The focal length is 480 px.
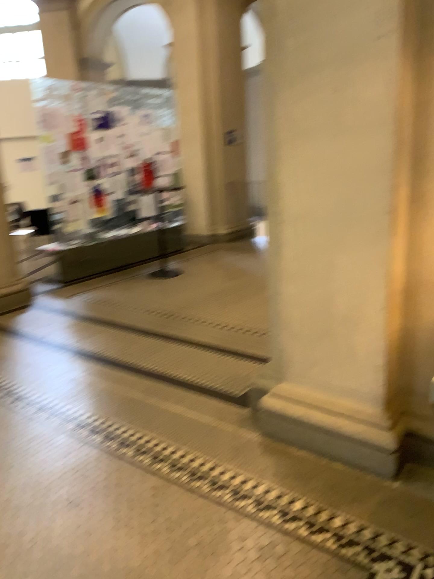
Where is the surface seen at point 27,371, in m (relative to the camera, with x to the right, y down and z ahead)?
(-1.42, 0.62, 3.61)

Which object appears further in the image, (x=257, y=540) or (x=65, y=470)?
(x=65, y=470)

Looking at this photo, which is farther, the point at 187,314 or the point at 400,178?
the point at 187,314

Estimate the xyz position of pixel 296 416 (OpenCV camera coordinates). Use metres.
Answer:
(0.39, 0.65, 2.43)

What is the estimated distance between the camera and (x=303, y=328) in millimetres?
2385

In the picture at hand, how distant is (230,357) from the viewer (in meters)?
3.64

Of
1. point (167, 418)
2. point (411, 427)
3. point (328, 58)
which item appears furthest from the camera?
point (167, 418)

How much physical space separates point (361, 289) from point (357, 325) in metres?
0.18

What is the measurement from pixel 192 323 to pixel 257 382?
1499 millimetres

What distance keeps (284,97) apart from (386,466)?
173 cm

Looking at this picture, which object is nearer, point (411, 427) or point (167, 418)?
point (411, 427)

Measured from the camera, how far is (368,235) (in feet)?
6.80

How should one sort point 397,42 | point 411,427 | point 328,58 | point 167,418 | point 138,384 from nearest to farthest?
point 397,42
point 328,58
point 411,427
point 167,418
point 138,384

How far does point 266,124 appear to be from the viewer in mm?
2256

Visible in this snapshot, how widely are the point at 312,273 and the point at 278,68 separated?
93cm

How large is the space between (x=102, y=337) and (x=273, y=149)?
102 inches

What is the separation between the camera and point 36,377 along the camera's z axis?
3486 mm

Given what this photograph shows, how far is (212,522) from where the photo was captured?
203 centimetres

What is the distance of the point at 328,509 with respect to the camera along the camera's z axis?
2.07m

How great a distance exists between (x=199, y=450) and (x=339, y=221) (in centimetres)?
136

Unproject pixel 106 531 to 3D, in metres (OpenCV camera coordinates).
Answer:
(-0.46, 1.01, 2.01)

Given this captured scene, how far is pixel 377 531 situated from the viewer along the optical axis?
1928 mm

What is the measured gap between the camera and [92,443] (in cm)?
264
